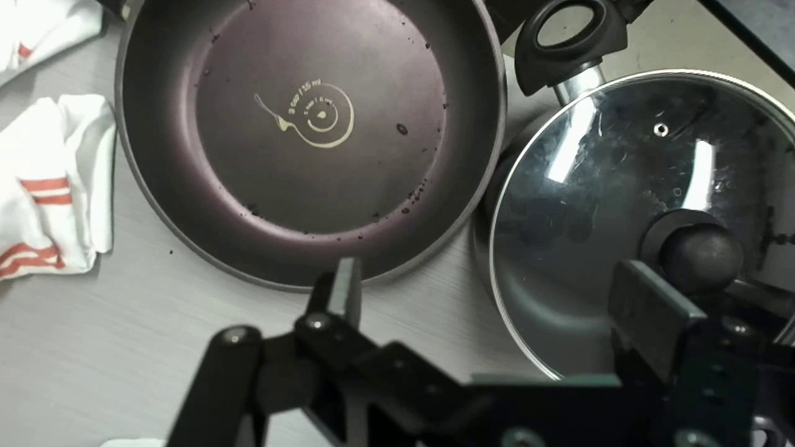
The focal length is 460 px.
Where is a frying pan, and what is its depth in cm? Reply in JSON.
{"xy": [316, 186], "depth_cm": 44.1}
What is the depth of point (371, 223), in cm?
44.6
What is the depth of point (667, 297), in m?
0.133
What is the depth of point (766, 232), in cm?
35.1
